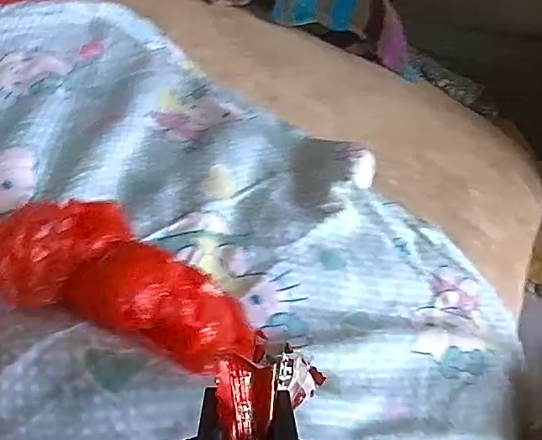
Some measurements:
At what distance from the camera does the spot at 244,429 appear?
4.1 inches
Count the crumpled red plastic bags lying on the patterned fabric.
One crumpled red bag
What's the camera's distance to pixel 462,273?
16.5 inches
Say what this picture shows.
A gripper with dark tips is at a shiny red wrapper above a light-blue cartoon-print fabric, with a crumpled red plastic item beside it.
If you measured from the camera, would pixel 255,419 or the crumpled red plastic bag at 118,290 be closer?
Pixel 255,419
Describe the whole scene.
A light-blue fabric printed with cartoon characters is spread over a tan surface. A bunched-up, shiny red plastic item lies across it, and dark gripper tips at the bottom edge are at a small shiny red wrapper. Some colourful striped fabric is visible at the top, in front of a dark background.
